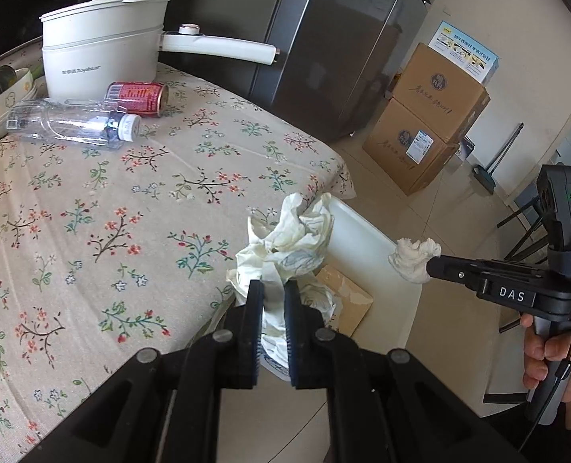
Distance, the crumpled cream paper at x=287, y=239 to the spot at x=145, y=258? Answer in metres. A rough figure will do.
0.12 meters

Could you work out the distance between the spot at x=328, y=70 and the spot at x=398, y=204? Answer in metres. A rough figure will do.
0.60 meters

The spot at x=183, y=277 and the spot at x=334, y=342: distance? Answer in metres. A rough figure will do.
0.14 meters

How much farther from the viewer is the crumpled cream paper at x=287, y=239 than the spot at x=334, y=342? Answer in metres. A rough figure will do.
0.06 meters

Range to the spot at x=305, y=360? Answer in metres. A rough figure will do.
0.07 meters

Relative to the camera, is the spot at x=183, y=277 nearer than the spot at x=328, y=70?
yes

